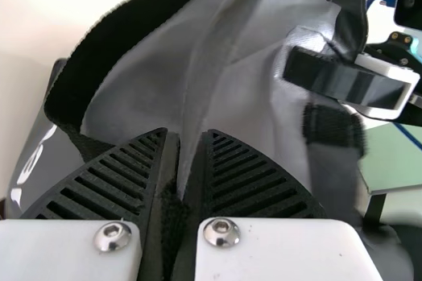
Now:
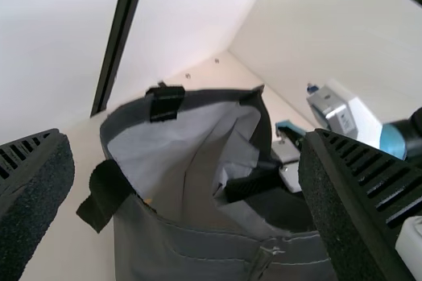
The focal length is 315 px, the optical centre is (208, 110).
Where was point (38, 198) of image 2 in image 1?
on the gripper
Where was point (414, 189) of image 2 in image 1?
on the gripper
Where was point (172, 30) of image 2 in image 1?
out of view
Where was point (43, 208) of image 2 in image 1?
on the gripper
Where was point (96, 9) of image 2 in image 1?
out of view
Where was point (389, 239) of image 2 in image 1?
on the gripper
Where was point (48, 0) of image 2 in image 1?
out of view
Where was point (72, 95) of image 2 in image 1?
out of view
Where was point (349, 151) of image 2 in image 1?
on the gripper
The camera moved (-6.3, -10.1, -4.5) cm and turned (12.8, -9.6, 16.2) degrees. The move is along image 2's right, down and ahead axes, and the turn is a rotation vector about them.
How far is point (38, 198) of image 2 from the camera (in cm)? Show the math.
Same point in image 1: it moves with the camera, so can't triangulate
Depth ≈ 9.0 cm
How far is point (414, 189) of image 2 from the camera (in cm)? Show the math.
Same point in image 1: it moves with the camera, so can't triangulate
Depth ≈ 7.8 cm
